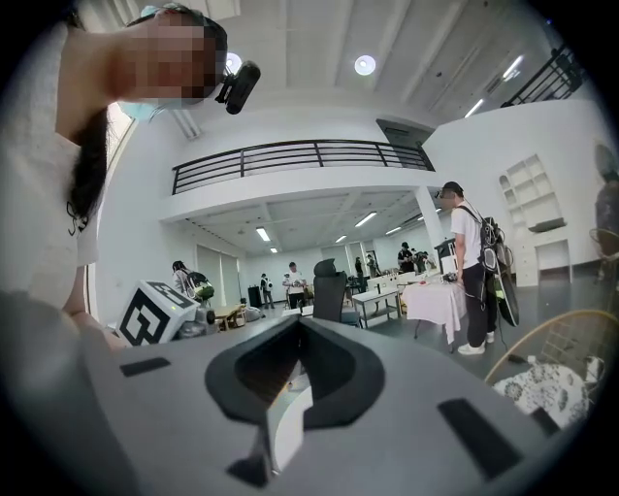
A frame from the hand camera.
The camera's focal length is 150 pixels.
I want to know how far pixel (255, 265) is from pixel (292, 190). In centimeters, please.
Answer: Approximately 374.0 centimeters.
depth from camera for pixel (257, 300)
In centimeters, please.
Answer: Estimated at 518.3 centimeters.
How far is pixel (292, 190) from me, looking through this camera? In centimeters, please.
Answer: I'd estimate 228.7 centimeters.
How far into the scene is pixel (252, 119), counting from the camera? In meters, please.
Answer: Estimated at 2.642 meters.
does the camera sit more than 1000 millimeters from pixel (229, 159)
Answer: yes
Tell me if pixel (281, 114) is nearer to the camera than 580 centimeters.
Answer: yes
